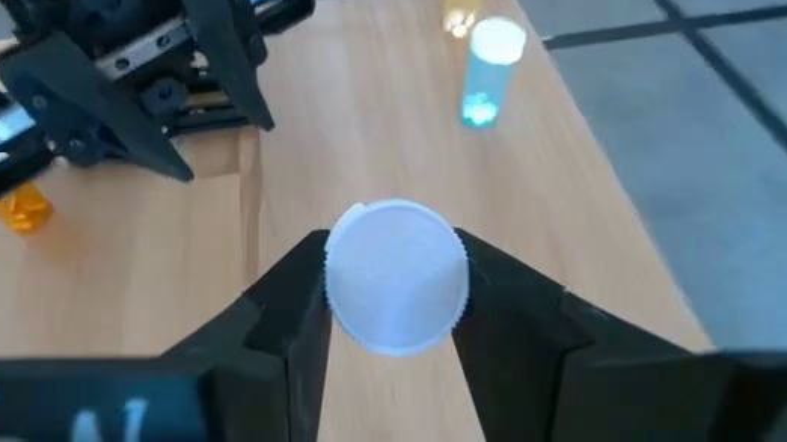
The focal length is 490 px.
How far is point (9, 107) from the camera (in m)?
0.204
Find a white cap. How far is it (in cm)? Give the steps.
Position in the image: (397, 273)
Edge pixels: (397, 199), (397, 356)
Apparent size = 356 − 199 = 157 px
Physical size ≈ 2.7 cm
Distance from the camera = focal length × physical size ÷ apparent size = 490 × 2.7 ÷ 157 = 8.4 cm
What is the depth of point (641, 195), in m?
1.375
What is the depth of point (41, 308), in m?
0.392
